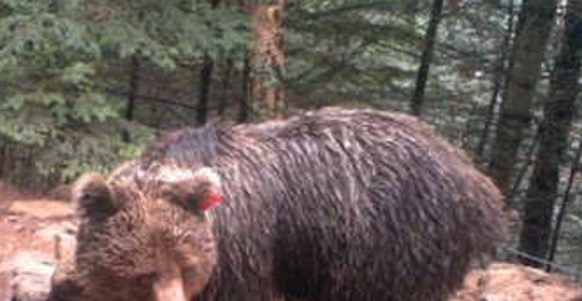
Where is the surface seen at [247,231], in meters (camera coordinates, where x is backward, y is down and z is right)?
(-4.11, 0.41, -0.22)

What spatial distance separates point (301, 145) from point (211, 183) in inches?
38.6

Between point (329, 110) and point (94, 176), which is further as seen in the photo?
point (329, 110)

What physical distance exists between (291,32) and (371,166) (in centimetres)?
632

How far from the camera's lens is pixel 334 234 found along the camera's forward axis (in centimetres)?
433

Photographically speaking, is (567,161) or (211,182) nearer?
(211,182)

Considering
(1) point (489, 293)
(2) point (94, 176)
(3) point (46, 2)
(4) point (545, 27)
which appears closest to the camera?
(2) point (94, 176)

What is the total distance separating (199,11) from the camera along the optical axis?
8.20 meters

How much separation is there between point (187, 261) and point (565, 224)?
38.5ft

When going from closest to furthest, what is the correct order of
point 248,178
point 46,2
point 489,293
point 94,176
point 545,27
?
point 94,176 → point 248,178 → point 489,293 → point 46,2 → point 545,27

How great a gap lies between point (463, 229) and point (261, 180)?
1.16 meters

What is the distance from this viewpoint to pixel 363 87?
1058 centimetres

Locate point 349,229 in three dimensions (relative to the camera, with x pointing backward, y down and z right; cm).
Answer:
(-433, 42, 30)

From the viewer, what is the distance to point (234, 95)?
1066cm

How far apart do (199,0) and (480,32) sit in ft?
13.6

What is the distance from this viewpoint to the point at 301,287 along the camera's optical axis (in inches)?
177

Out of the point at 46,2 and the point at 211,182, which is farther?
the point at 46,2

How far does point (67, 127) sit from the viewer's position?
787 cm

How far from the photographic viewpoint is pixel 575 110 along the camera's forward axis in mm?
10759

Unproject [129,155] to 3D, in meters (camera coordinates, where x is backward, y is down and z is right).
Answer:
(-7.50, 0.05, -1.49)

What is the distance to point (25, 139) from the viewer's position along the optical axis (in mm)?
7099

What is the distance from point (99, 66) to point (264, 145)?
509 centimetres

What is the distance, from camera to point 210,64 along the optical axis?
9433 millimetres
